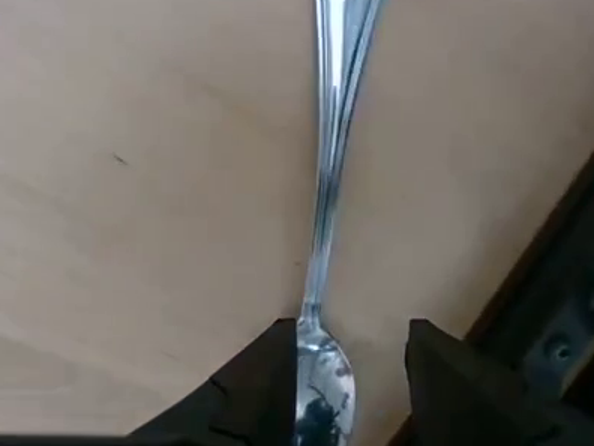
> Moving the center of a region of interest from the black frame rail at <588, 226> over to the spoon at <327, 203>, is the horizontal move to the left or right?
left
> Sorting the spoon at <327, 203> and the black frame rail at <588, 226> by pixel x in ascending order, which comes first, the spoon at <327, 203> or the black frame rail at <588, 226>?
the spoon
